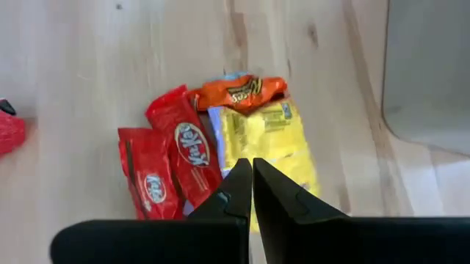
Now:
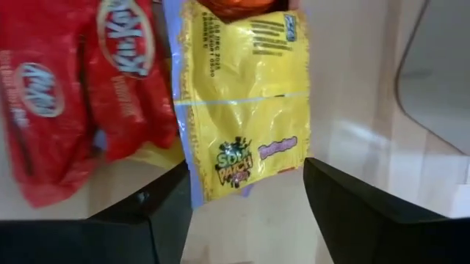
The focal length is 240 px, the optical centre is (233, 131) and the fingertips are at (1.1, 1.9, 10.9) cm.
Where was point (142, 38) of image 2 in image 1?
[202, 143]
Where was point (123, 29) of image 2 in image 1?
[190, 141]
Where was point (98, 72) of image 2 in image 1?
[181, 169]
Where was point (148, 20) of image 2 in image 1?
[202, 133]
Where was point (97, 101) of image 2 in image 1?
[184, 186]
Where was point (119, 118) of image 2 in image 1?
[199, 193]
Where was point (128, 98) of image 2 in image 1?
[201, 180]
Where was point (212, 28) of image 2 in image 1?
[239, 121]
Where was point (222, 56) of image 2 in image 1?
[247, 137]
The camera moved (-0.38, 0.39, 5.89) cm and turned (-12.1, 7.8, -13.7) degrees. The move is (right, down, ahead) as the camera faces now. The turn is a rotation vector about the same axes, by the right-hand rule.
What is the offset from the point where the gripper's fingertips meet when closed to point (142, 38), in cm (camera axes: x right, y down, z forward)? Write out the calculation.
Same point in image 1: (202, 143)
Lens distortion: small
Corrected for the turn = (202, 143) rotated by (12.1, -7.8, 13.7) degrees = (172, 80)
Parallax in y = 80 - 38 = 42 px
Pixels from centre = 80 - 131 = -51 px
Depth = (focal length × move down - pixels from centre × move ahead) / parallax = (240 × 0.39 - (-51) × 5.89) / 42 = (93.6 - (-300.39)) / 42 = 393.99 / 42 = 9.4 cm
Right of the camera = (x - centre x) × depth / focal length = (142 - 233) × 9.4 / 240 = -3.6 cm
Down from the camera = (y - centre y) × depth / focal length = (38 - 131) × 9.4 / 240 = -3.6 cm
Offset = (right, down, depth) - fingertips = (-3.6, -3.6, 9.4) - (1.1, 1.9, 10.9) = (-4.7, -5.5, -1.5) cm
Would closing now pinch that exact spot? no
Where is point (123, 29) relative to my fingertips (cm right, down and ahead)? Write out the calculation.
Same point in image 1: (190, 141)
Lens distortion: small
Corrected for the turn = (190, 141) rotated by (12.1, -7.8, 13.7) degrees = (159, 75)
Parallax in y = 75 - 29 = 46 px
Pixels from centre = 75 - 131 = -56 px
Depth = (focal length × move down - pixels from centre × move ahead) / parallax = (240 × 0.39 - (-56) × 5.89) / 46 = (93.6 - (-329.84)) / 46 = 423.44 / 46 = 9.2 cm
Right of the camera = (x - centre x) × depth / focal length = (123 - 233) × 9.2 / 240 = -4.2 cm
Down from the camera = (y - centre y) × depth / focal length = (29 - 131) × 9.2 / 240 = -3.9 cm
Offset = (right, down, depth) - fingertips = (-4.2, -3.9, 9.2) - (1.1, 1.9, 10.9) = (-5.3, -5.8, -1.7) cm
Would closing now pinch that exact spot? no
